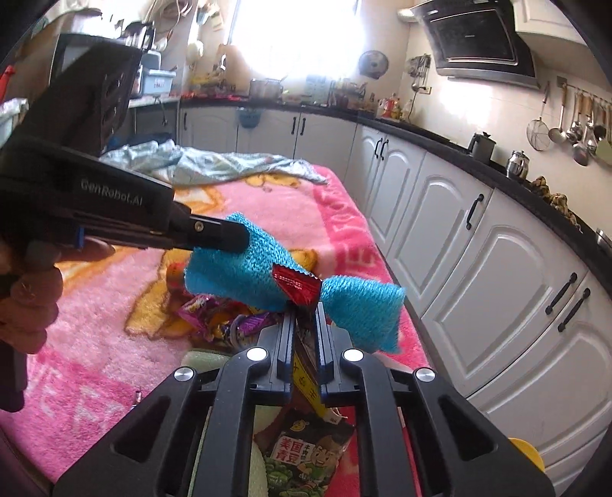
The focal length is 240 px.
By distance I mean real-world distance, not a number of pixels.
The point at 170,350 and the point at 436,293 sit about 0.881 m from each other.
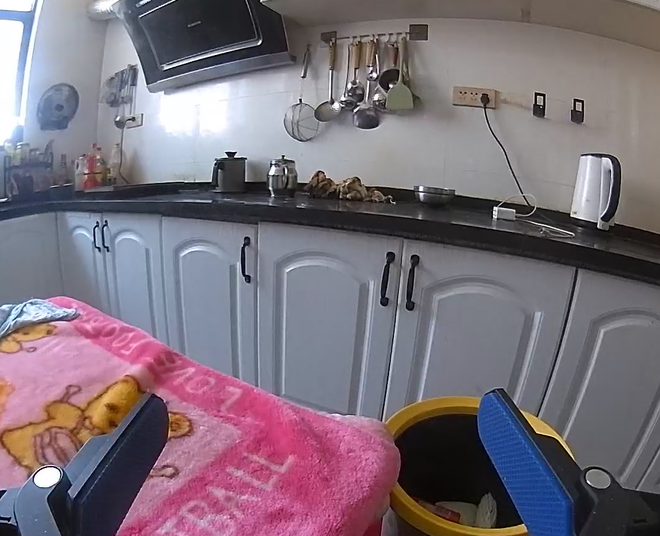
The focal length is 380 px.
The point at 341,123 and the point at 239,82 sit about 0.567 m from each other.
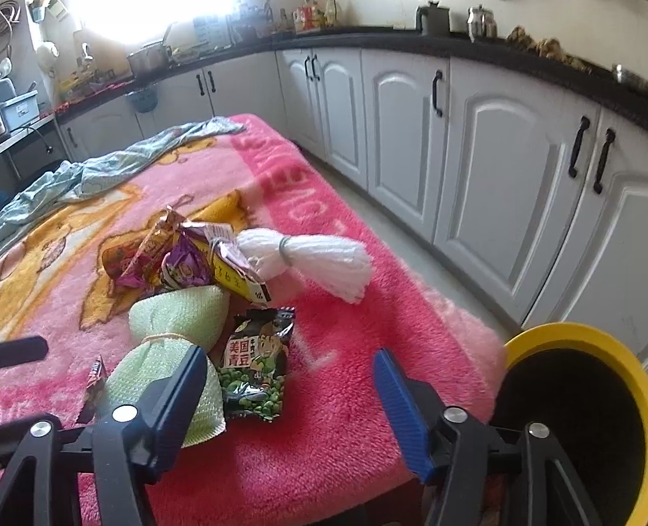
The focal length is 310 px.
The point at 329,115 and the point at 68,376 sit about 1.374 m from each other.
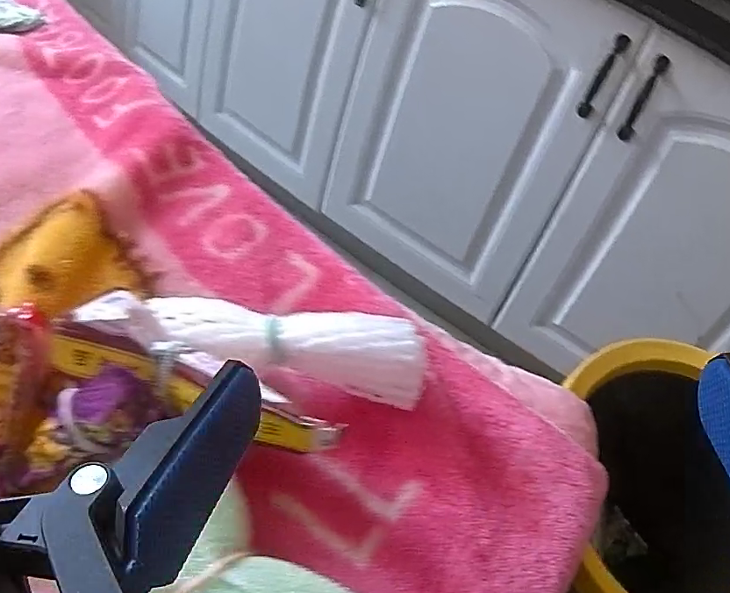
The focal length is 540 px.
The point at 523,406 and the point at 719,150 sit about 0.507 m from each other.
